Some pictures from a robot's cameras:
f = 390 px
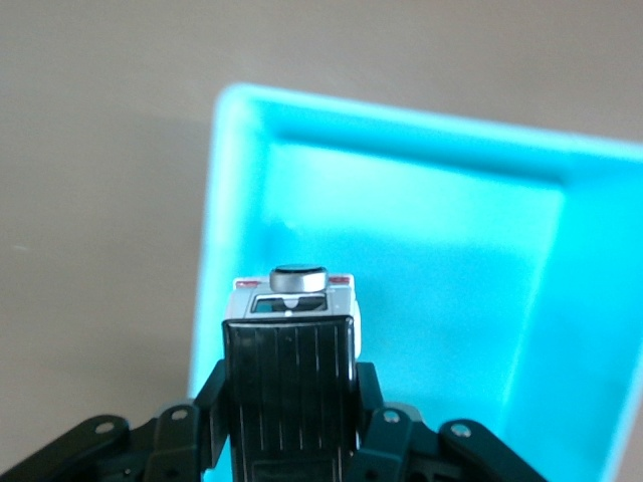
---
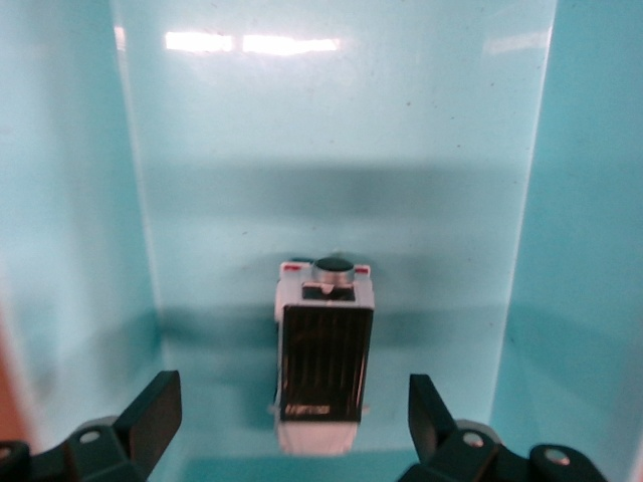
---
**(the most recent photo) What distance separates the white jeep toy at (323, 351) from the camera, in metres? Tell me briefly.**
It's roughly 0.188 metres from the lens.

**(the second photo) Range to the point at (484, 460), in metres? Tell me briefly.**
Roughly 0.097 metres.

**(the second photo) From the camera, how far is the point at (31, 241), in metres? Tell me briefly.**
0.141 metres from the camera.

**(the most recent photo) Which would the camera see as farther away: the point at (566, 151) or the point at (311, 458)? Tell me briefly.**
The point at (311, 458), I'd say.

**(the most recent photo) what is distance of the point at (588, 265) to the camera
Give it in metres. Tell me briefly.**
Somewhere near 0.185 metres.

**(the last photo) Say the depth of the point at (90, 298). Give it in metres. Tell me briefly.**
The point at (90, 298) sits about 0.172 metres away.

